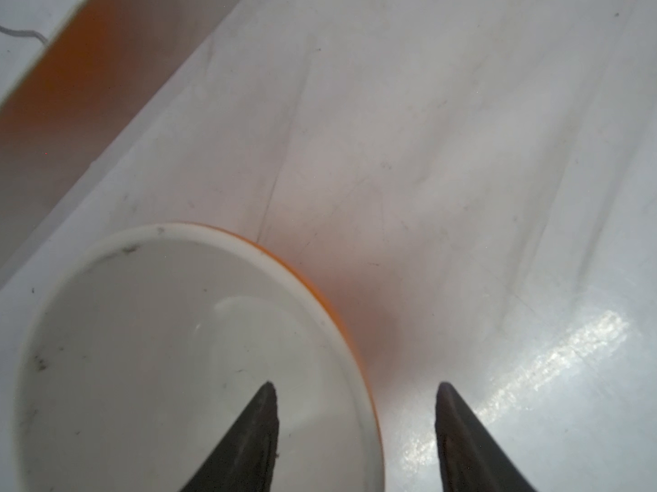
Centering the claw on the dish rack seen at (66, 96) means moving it eighty millimetres to the left and eighty millimetres up.
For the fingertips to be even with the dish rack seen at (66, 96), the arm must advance thirty-one millimetres.
